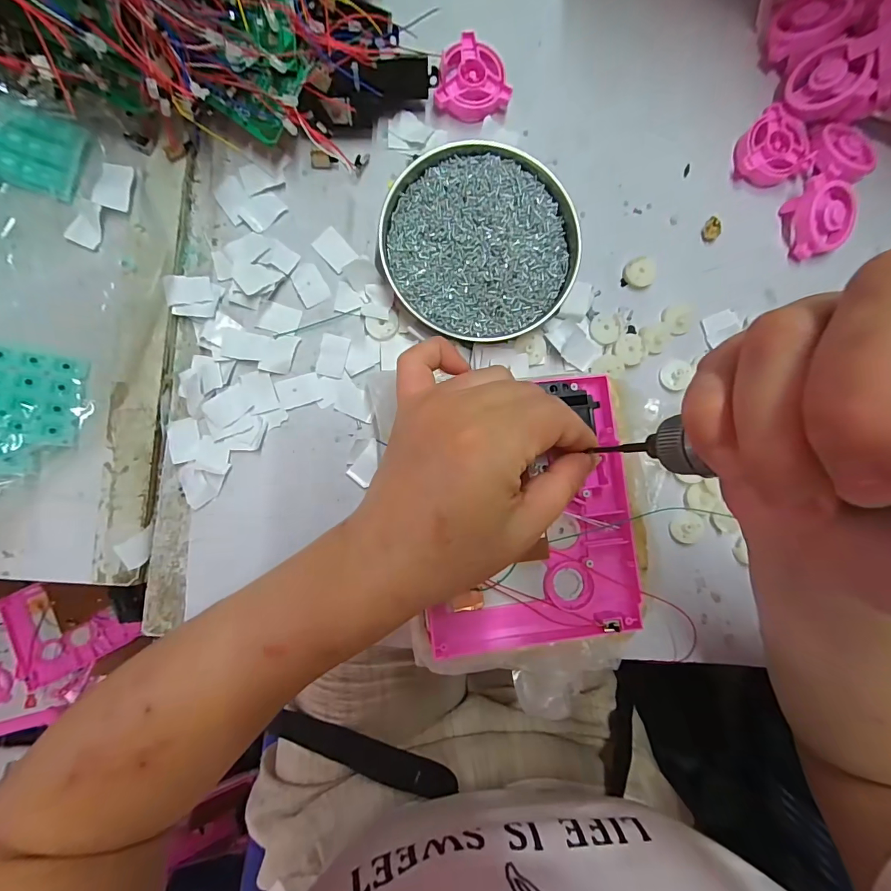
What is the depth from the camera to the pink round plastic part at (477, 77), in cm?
30.4
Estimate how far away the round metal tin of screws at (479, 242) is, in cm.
29.6
